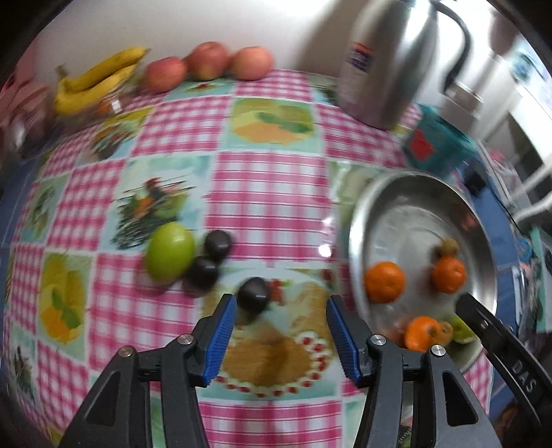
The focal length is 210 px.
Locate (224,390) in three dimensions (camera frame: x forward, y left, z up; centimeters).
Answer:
(12.7, 4.2, -13.1)

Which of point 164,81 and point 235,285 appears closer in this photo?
point 235,285

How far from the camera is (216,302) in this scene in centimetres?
15.9

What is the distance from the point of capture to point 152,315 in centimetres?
14.8

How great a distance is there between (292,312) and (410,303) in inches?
4.78

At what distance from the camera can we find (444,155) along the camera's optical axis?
7.72 inches

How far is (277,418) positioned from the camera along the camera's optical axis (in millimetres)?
118

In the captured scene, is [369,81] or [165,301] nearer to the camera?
[165,301]

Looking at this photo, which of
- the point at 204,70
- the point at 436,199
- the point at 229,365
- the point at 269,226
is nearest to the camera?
the point at 229,365

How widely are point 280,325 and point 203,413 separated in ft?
0.345

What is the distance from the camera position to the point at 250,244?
7.19 inches

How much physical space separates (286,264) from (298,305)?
0.036m

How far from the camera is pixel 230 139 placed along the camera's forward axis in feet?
0.766

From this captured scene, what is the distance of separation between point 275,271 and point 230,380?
0.328ft

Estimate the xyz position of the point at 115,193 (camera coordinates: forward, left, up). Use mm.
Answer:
(194, 186, 40)

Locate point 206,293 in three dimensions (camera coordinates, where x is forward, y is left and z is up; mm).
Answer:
(162, 57, -56)

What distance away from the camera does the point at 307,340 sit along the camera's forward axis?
0.496 feet

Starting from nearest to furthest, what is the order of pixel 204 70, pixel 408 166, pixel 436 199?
pixel 436 199
pixel 408 166
pixel 204 70

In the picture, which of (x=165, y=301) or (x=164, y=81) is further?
(x=164, y=81)

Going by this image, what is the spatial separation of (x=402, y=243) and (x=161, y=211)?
24.9 cm

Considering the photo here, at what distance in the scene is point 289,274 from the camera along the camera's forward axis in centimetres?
17.4

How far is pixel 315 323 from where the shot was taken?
0.158 metres

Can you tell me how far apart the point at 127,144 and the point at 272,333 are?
292mm
